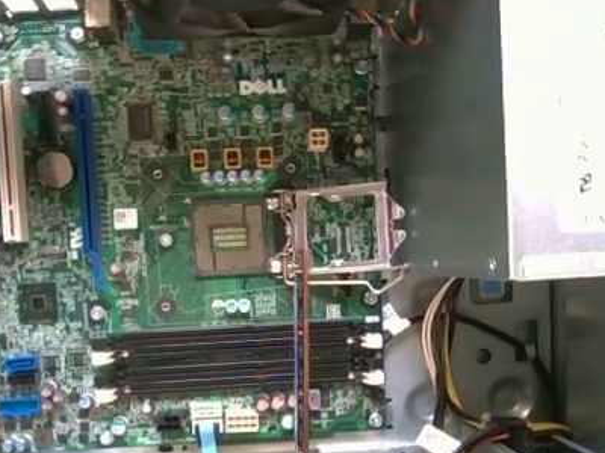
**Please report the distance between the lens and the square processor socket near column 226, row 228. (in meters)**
0.339 m

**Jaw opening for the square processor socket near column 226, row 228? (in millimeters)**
40 mm

